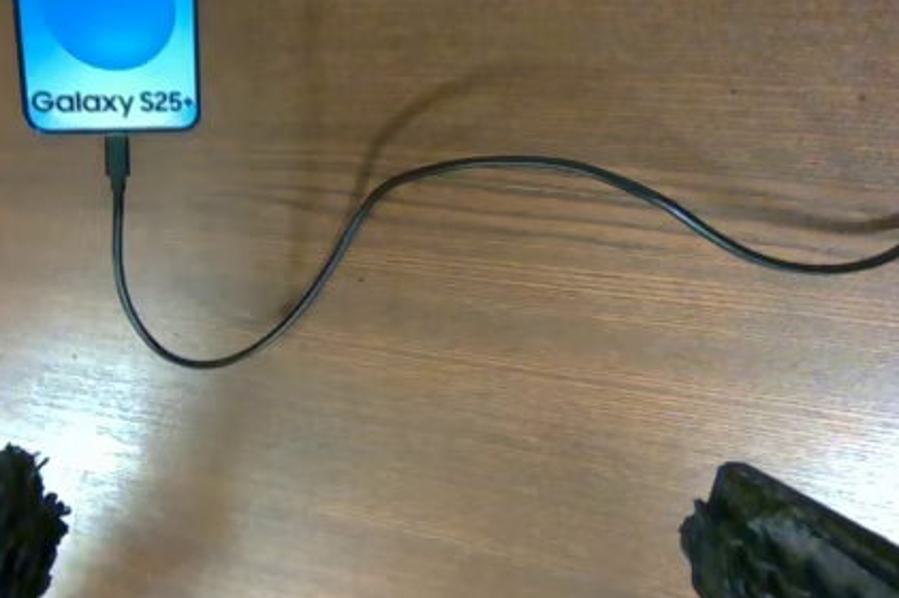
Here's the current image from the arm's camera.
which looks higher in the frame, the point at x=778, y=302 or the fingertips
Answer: The point at x=778, y=302.
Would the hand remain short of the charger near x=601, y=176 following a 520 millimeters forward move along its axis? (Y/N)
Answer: N
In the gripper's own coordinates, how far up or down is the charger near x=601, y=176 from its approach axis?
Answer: Down 34 millimeters.
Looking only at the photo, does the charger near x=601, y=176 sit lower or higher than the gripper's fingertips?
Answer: Higher.
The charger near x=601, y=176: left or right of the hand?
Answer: Right.
